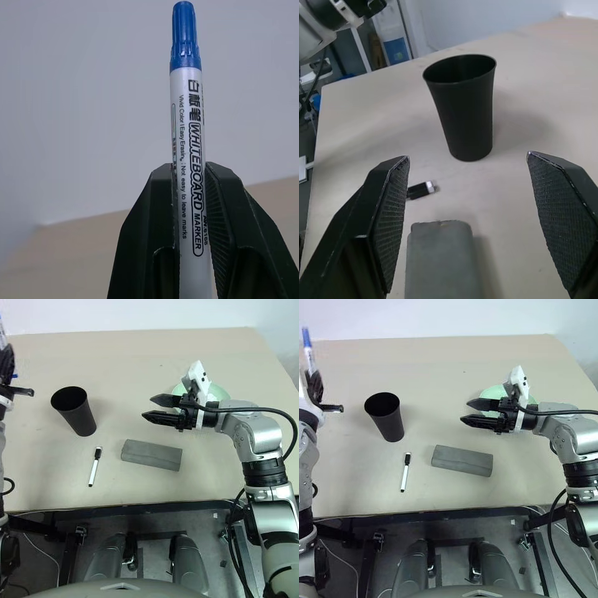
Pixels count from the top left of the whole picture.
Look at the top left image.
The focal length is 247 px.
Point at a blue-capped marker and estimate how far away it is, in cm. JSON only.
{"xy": [187, 186], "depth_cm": 9.0}
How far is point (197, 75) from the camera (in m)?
0.101
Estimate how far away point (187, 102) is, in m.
0.098
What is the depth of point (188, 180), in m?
0.091
